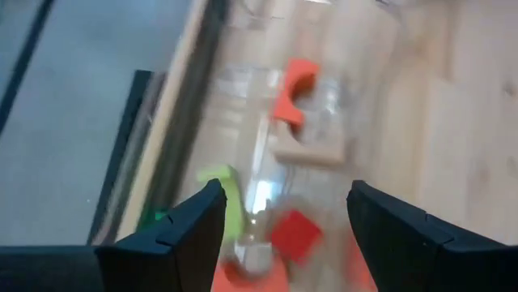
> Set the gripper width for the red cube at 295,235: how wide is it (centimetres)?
2.9 centimetres
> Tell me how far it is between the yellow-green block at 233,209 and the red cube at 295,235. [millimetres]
71 millimetres
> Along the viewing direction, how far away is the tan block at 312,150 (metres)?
0.221 metres
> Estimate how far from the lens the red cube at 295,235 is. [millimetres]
183 millimetres
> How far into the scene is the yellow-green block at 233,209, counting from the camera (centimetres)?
23.4 centimetres
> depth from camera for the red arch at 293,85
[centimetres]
24.0 centimetres
